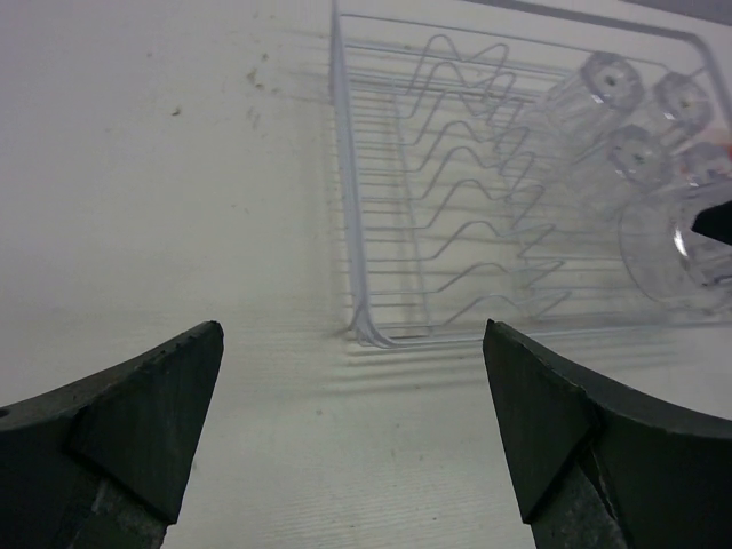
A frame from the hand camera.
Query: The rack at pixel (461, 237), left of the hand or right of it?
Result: right
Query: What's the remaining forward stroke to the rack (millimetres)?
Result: approximately 242 mm
